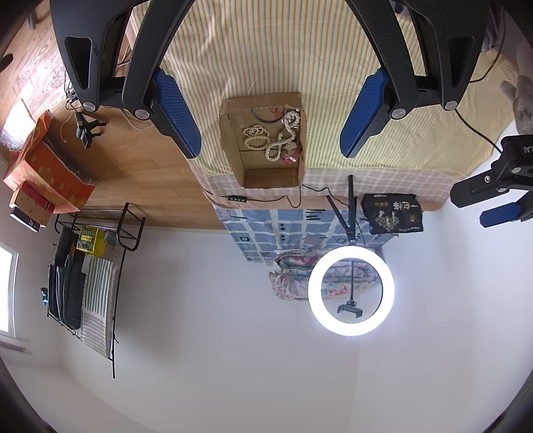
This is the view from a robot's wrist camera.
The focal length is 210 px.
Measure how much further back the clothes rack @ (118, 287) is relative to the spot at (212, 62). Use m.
1.044 m
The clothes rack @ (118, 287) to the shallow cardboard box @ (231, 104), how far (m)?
1.819 m
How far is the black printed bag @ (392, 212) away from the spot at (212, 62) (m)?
0.699 m
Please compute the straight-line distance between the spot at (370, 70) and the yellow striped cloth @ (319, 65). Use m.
0.101 m
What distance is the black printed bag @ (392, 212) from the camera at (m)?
0.638 m
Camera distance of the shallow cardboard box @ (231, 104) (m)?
0.349 m
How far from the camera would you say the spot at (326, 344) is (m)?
1.444 m
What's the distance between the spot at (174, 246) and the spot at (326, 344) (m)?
1.712 m
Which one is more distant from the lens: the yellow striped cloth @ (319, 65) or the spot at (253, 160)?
the spot at (253, 160)
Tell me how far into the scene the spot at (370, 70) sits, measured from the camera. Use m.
0.287 m
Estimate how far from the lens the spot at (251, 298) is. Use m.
1.671 m
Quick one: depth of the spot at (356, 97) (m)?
0.351 m
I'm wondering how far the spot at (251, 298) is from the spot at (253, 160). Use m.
1.446 m
